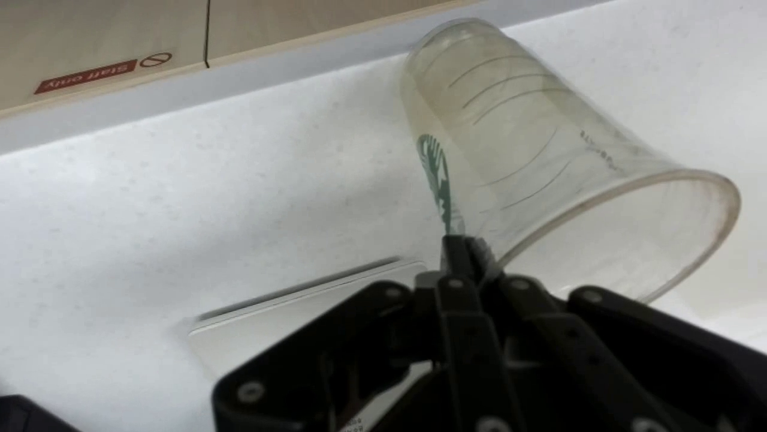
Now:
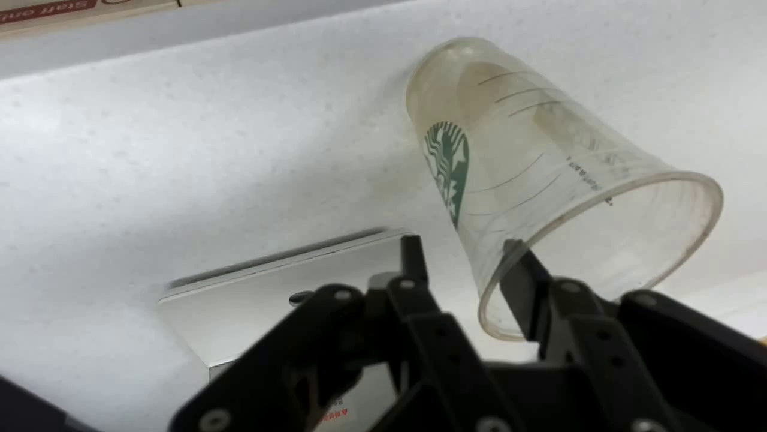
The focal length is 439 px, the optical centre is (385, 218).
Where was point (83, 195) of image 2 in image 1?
[123, 237]
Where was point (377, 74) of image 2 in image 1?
[382, 117]
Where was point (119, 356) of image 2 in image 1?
[152, 388]
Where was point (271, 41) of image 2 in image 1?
[287, 94]
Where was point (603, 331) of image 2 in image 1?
on the gripper
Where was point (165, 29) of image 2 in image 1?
[195, 90]
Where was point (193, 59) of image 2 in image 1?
[219, 113]
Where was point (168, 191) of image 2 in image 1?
[198, 230]
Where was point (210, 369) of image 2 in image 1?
hidden
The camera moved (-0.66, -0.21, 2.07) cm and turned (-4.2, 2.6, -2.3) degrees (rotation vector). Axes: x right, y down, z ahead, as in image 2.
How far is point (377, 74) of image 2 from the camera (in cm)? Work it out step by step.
Same point in image 1: (382, 117)
Lens distortion: small
Without the rotation = (382, 117) rotated by (4.2, -2.6, 2.3) degrees = (367, 82)
Shift in x = 367 - 377 = -10 px
Pixels from centre = 367 - 385 = -18 px
Depth = (focal length * move right - pixels from centre * move ahead) / shift = (439 * (-0.66) - (-18) * 2.07) / (-10) = (-289.74 - (-37.26)) / (-10) = -252.48 / (-10) = 25.2 cm
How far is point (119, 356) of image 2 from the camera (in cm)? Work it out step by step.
Same point in image 1: (152, 388)
Lens distortion: small
Without the rotation = (152, 388) rotated by (4.2, -2.6, 2.3) degrees = (126, 346)
Shift in y = 346 - 356 = -10 px
Pixels from centre = 346 - 218 = 128 px
Depth = (focal length * move down - pixels from centre * move ahead) / shift = (439 * (-0.21) - 128 * 2.07) / (-10) = (-92.19 - 264.96) / (-10) = -357.15 / (-10) = 35.7 cm
